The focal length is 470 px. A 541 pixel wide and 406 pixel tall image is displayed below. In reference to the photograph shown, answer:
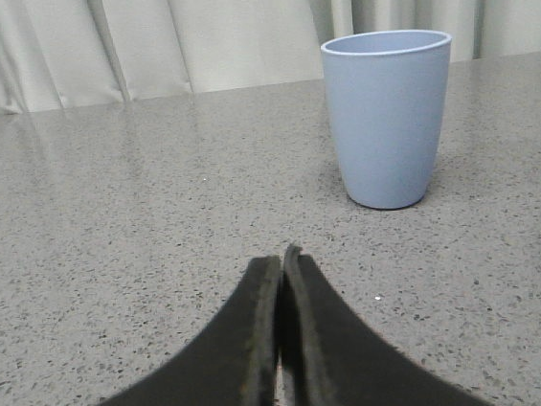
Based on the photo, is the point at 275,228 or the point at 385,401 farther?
the point at 275,228

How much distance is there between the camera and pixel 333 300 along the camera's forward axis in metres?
0.095

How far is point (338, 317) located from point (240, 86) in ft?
2.000

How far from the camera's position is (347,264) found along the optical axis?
26.3 centimetres

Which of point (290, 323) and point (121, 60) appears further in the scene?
point (121, 60)

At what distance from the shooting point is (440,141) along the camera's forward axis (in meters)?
0.407

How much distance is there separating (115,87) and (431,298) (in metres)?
0.550

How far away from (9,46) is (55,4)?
0.304ft

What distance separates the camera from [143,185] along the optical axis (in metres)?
0.396

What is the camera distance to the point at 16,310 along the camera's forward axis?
0.856ft

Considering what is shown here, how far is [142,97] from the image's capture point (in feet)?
2.153

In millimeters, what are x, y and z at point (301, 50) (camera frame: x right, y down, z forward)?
(42, -212, 641)

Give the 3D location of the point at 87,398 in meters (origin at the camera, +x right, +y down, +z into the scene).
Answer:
(-0.075, 0.080, 0.202)

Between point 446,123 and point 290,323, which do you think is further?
point 446,123

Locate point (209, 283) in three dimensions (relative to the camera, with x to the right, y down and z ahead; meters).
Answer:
(-0.034, 0.044, 0.262)

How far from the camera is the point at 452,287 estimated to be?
0.772ft

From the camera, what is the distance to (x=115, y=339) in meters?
0.232

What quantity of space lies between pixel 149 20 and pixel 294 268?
1.895ft

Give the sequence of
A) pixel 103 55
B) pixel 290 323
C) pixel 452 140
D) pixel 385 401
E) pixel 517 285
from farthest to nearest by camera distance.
pixel 103 55, pixel 452 140, pixel 517 285, pixel 290 323, pixel 385 401

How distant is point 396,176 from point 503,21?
52.4 centimetres

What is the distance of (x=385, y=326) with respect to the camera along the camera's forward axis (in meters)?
0.218

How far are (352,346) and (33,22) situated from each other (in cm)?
65.7

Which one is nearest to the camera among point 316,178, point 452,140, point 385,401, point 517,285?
point 385,401
